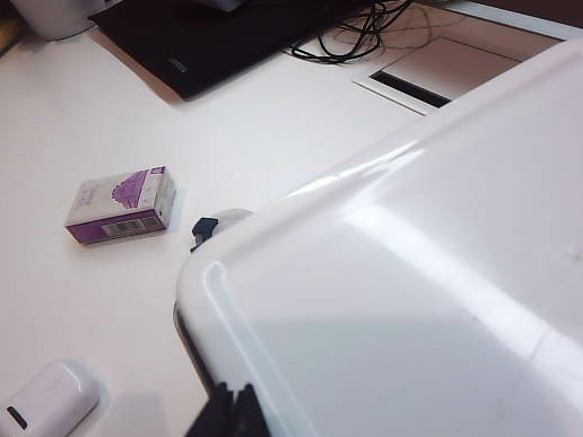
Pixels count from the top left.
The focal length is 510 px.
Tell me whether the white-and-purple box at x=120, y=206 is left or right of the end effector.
left
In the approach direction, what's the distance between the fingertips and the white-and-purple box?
approx. 27.8 cm
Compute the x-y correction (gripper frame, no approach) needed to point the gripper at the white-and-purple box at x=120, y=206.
12.6 cm left / 12.8 cm down
